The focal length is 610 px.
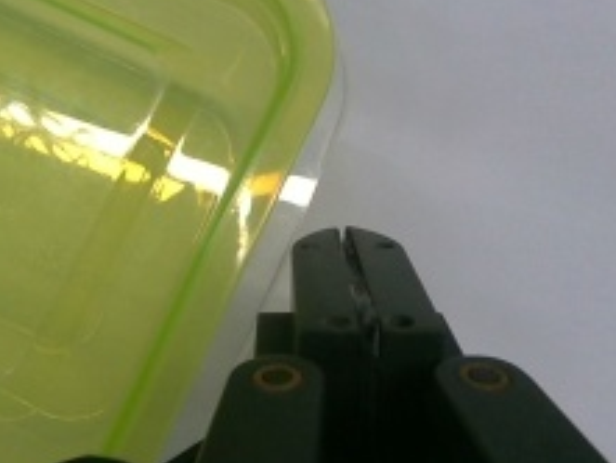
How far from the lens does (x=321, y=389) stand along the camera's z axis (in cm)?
6.9

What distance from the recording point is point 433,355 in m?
0.078

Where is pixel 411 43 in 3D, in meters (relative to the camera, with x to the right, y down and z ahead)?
(0.028, -0.051, 0.167)

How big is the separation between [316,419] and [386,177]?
0.104m

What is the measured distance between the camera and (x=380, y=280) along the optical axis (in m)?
0.092

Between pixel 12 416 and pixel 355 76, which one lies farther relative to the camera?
pixel 355 76

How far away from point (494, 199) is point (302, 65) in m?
0.062

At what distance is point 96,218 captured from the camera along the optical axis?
144mm

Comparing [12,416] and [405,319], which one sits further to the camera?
[12,416]

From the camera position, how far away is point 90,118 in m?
0.157

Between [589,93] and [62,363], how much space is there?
0.501ft

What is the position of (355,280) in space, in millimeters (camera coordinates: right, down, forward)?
(7, 8, 94)

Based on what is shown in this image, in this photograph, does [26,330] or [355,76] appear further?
[355,76]

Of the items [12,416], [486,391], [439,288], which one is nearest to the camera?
[486,391]

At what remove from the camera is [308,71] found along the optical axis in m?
0.161

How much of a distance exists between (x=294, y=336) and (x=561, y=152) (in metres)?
0.115

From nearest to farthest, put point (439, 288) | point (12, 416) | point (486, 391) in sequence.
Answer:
1. point (486, 391)
2. point (12, 416)
3. point (439, 288)

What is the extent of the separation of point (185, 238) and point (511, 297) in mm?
84

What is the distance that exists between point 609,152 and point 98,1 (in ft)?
0.472

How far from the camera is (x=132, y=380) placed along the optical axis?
132 millimetres

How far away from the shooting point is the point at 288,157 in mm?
158

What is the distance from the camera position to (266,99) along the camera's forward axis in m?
0.160

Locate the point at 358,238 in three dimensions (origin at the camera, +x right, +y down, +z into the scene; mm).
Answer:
(9, 1, 114)
